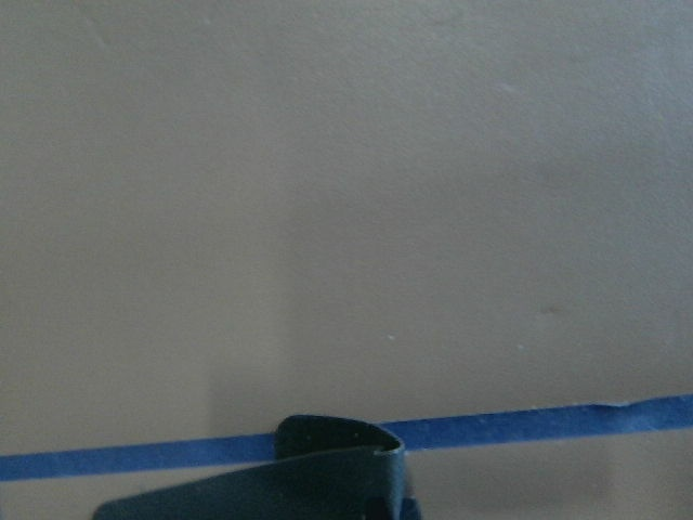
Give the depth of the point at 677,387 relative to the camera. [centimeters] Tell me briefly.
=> The range from the camera to the point at 677,387 is 15.3 cm.
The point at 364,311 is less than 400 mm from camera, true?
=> Yep.
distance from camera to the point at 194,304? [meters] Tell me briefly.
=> The point at 194,304 is at a depth of 0.183 m.
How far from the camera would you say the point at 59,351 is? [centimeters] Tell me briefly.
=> Relative to the camera, the point at 59,351 sits at a depth of 19.3 cm.
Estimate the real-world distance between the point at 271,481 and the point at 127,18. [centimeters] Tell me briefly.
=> Measured in 3D, the distance from the point at 271,481 to the point at 127,18 is 17.2 cm.
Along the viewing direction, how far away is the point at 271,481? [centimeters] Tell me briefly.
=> Measured from the camera, the point at 271,481 is 14.9 cm away.
